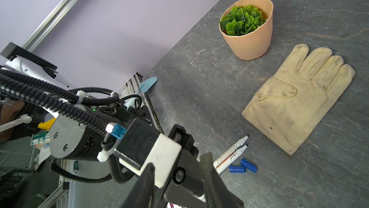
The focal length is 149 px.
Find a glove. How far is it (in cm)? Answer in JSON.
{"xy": [298, 98], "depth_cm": 35.5}
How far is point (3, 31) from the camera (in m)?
0.484
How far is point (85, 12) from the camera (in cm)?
55.2
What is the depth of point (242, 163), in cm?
35.1
